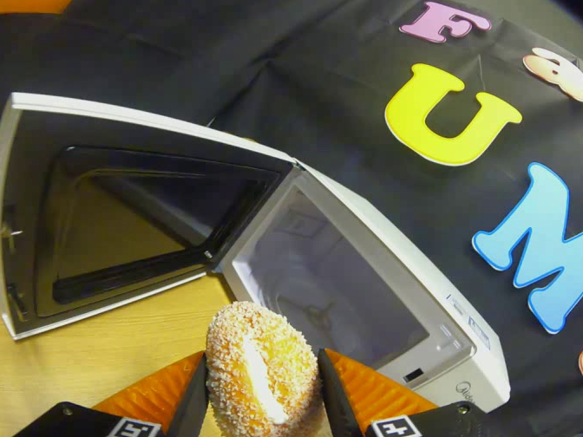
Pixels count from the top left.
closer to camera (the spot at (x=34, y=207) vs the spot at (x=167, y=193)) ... the spot at (x=34, y=207)
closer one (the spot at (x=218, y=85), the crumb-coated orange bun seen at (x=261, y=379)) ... the crumb-coated orange bun seen at (x=261, y=379)
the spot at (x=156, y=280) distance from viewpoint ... 293 mm
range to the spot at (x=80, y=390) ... 149 mm
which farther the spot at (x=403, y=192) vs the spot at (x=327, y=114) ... the spot at (x=327, y=114)
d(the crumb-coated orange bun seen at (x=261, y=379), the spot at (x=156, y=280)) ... 245 mm
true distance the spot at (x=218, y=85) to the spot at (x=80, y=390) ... 1010 mm
